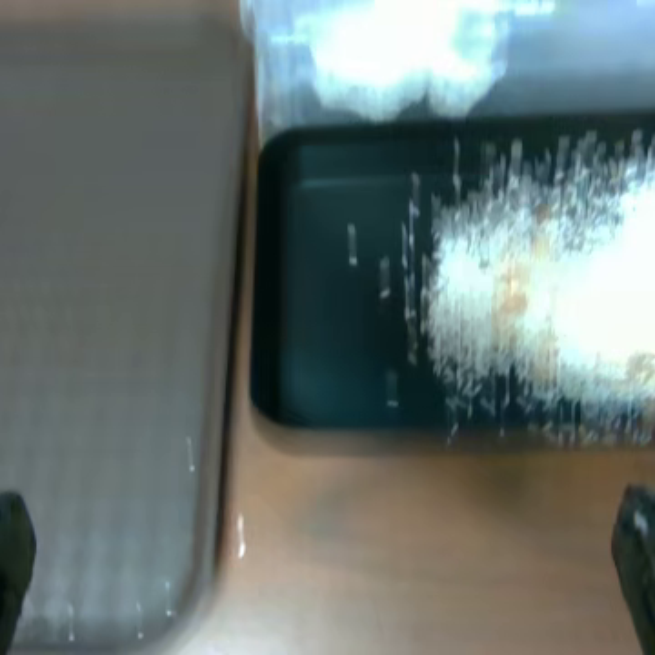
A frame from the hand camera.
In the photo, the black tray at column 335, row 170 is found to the right of the gripper.
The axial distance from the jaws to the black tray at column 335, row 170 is 297 millimeters.
